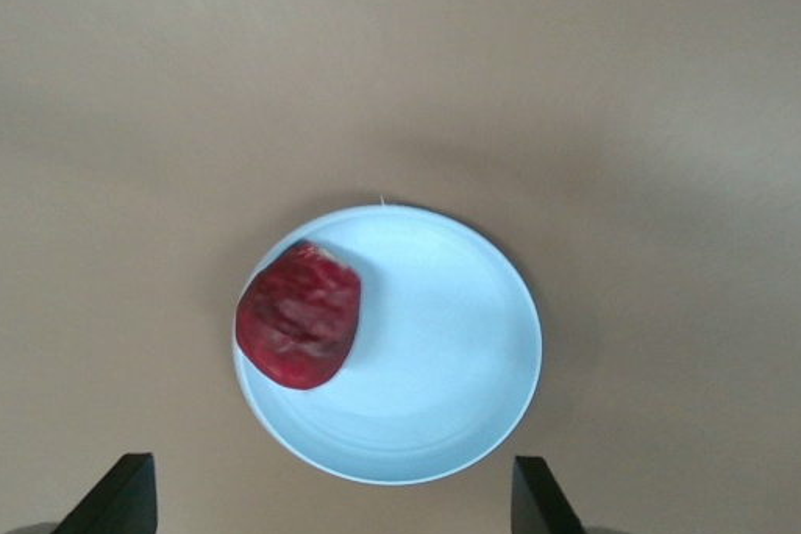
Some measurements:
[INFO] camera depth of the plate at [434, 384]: 41.4 cm
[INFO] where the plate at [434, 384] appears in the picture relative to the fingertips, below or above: above
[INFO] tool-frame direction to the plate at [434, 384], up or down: down
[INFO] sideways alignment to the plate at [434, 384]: right by 5.3 cm
